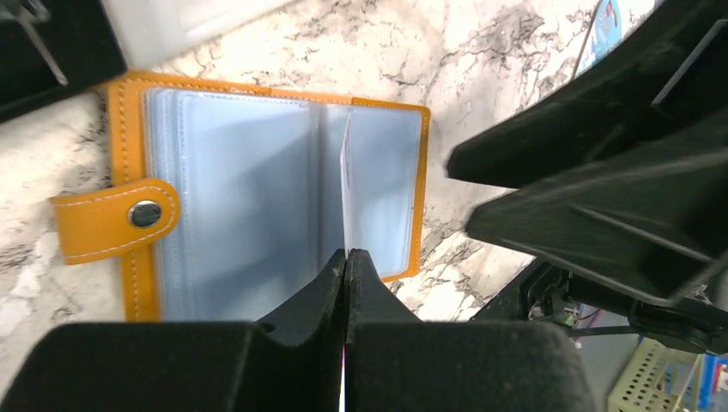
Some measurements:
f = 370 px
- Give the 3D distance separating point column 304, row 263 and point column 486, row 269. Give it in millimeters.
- 179 millimeters
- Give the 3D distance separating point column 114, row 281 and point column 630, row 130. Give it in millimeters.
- 216 millimeters
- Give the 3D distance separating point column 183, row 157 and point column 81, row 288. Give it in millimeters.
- 57 millimeters
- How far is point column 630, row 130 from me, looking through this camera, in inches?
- 6.3 inches
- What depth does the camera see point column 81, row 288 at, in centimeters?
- 12.8 centimeters
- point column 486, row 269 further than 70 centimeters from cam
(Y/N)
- N
